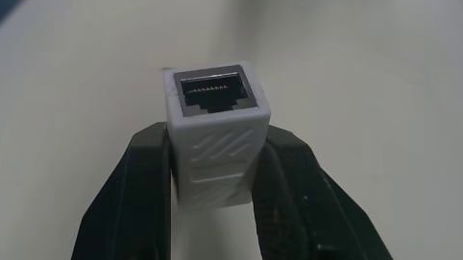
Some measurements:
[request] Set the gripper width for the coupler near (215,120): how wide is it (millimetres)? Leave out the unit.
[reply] 20
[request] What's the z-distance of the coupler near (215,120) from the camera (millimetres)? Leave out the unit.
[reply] 76
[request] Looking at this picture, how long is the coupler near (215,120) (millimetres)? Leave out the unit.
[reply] 35
